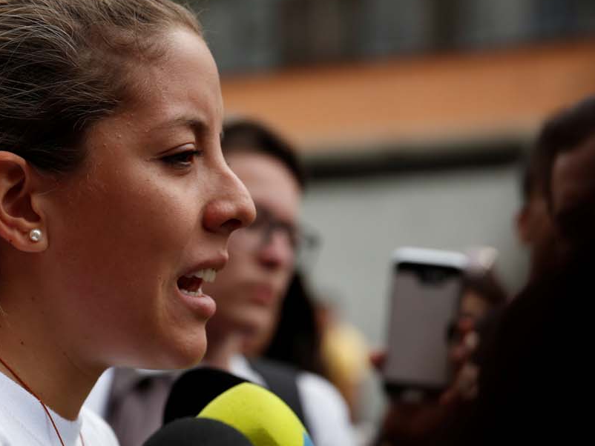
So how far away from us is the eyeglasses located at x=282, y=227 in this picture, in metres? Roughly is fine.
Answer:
2.2
